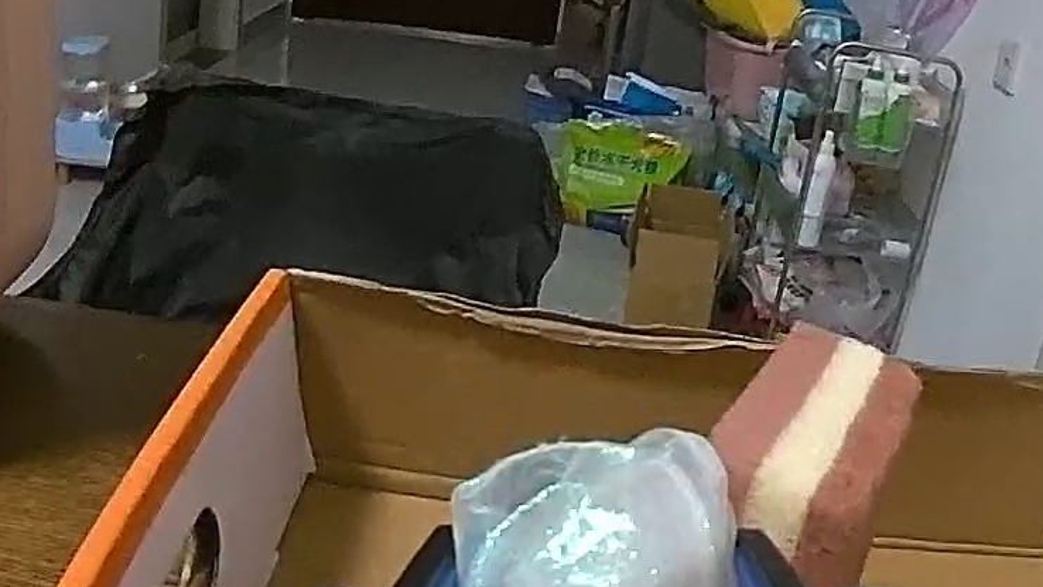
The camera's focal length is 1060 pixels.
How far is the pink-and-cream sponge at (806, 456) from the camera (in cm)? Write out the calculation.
True size ≈ 3.5 cm
Edge pixels: (713, 423), (886, 484)
Size in the image = √((886 − 713)² + (484 − 423)²) = 183 px
Distance from the camera = focal length × true size ÷ size in the image = 1060 × 3.5 ÷ 183 = 20.3 cm
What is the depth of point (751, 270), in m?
2.180
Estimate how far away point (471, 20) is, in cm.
469.3
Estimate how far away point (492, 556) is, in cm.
13.3
